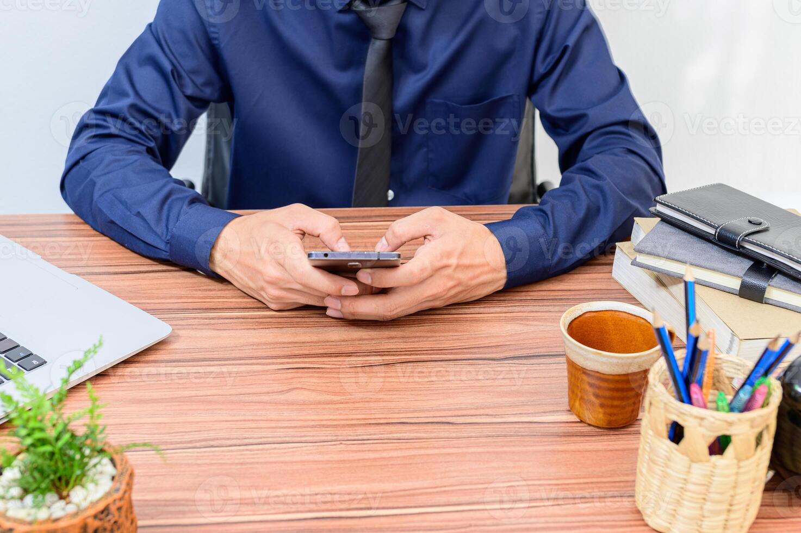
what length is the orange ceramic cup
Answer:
9.1 cm.
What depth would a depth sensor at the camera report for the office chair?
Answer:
137.0 cm.
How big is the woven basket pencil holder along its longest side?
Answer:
11.3 cm.
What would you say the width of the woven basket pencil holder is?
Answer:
8.0 cm.
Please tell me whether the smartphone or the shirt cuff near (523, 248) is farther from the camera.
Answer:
The shirt cuff.
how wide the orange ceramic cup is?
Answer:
6.4 cm.
